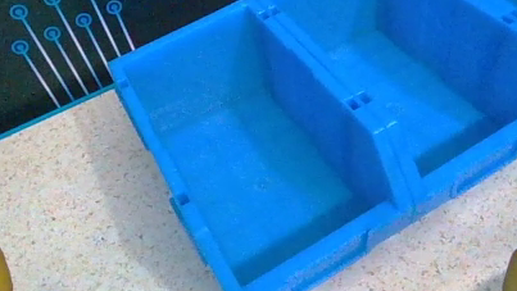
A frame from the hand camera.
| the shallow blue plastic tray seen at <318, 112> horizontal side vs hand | right |
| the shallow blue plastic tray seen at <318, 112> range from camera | 43.1 cm |
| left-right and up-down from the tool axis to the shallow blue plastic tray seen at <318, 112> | right 5.5 cm, down 13.9 cm |
